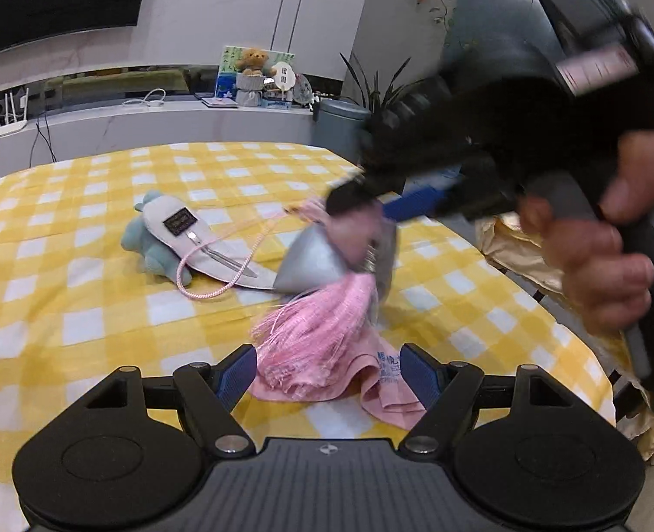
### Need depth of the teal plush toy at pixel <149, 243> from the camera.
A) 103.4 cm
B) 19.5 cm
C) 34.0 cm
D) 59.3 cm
B

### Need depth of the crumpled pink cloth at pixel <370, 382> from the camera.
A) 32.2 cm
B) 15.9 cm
B

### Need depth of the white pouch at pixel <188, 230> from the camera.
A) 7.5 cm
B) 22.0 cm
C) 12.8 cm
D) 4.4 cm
B

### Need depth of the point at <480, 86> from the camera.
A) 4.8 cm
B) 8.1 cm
B

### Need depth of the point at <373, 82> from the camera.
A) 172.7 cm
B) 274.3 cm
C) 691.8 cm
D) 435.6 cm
A

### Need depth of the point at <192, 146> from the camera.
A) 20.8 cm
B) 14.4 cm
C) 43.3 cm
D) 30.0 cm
C

